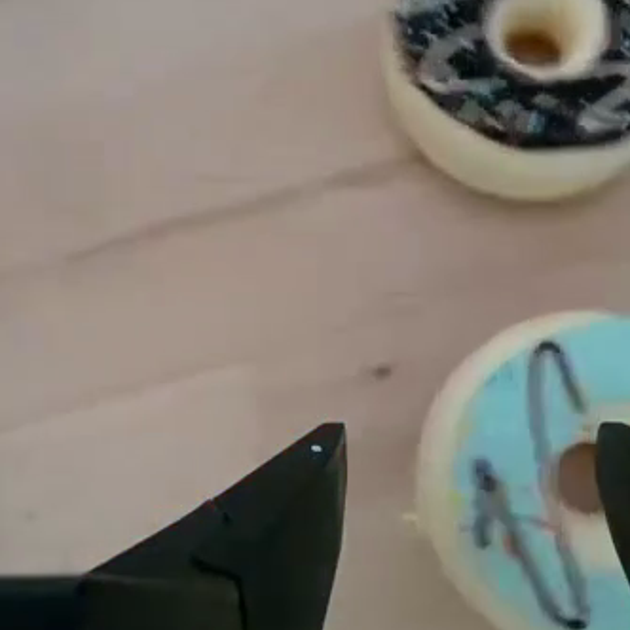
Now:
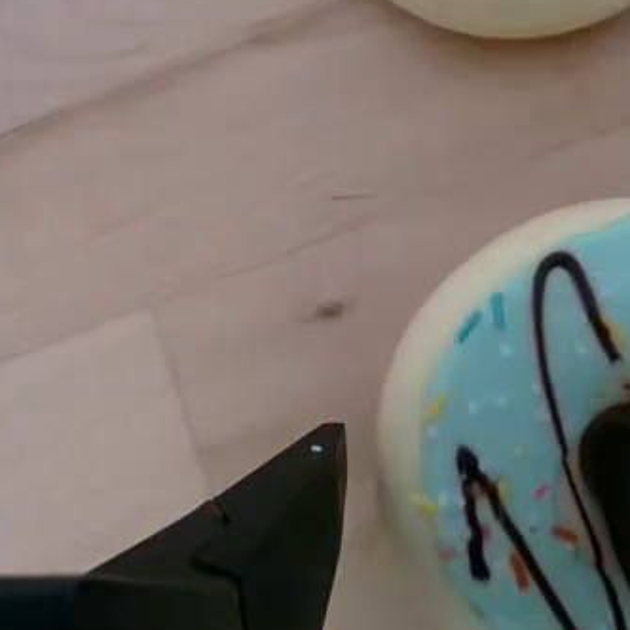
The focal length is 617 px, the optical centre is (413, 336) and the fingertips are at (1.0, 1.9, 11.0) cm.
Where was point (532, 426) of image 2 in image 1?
[528, 447]
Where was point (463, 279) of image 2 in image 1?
[488, 351]
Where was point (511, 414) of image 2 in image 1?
[514, 438]
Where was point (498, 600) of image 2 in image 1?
[494, 565]
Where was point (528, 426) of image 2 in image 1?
[525, 446]
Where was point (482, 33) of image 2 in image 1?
[496, 194]
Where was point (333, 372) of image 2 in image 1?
[380, 415]
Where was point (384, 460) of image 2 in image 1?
[423, 467]
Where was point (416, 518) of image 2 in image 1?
[443, 505]
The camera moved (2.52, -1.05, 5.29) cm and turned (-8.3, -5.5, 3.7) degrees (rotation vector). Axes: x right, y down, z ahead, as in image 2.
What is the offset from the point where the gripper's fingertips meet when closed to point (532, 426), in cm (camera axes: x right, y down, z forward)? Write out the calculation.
In image 1: (528, 447)
Lens distortion: small
Corrected for the turn = (528, 447) rotated by (8.3, 5.5, -3.7) degrees = (593, 348)
Parallax in y = 348 - 426 = -78 px
Pixels from centre = 348 - 336 = 12 px
Depth = (focal length · move down - pixels from centre · move ahead) / parallax = (617 · (-1.05) - 12 · 5.29) / (-78) = (-647.85 - 63.48) / (-78) = -711.33 / (-78) = 9.1 cm
Right of the camera = (x - centre x) · depth / focal length = (532 - 413) · 9.1 / 617 = 1.8 cm
Down from the camera = (y - centre y) · depth / focal length = (426 - 336) · 9.1 / 617 = 1.3 cm
From the fingertips = (right, down, depth) - fingertips = (1.8, 1.3, 9.1) - (1.0, 1.9, 11.0) = (0.8, -0.6, -1.9) cm
Between the fingers? maybe
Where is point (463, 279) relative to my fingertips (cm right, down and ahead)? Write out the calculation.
In image 1: (488, 351)
Lens distortion: small
Corrected for the turn = (488, 351) rotated by (8.3, 5.5, -3.7) degrees = (548, 254)
Parallax in x = 548 - 463 = 85 px
Pixels from centre = 548 - 413 = 135 px
Depth = (focal length · move right - pixels from centre · move ahead) / parallax = (617 · 2.52 - 135 · 5.29) / 85 = (1554.84 - 714.15) / 85 = 840.69 / 85 = 9.9 cm
Right of the camera = (x - centre x) · depth / focal length = (463 - 413) · 9.9 / 617 = 0.8 cm
Down from the camera = (y - centre y) · depth / focal length = (279 - 336) · 9.9 / 617 = -0.9 cm
From the fingertips = (right, down, depth) - fingertips = (0.8, -0.9, 9.9) - (1.0, 1.9, 11.0) = (-0.2, -2.8, -1.1) cm
Between the fingers? no
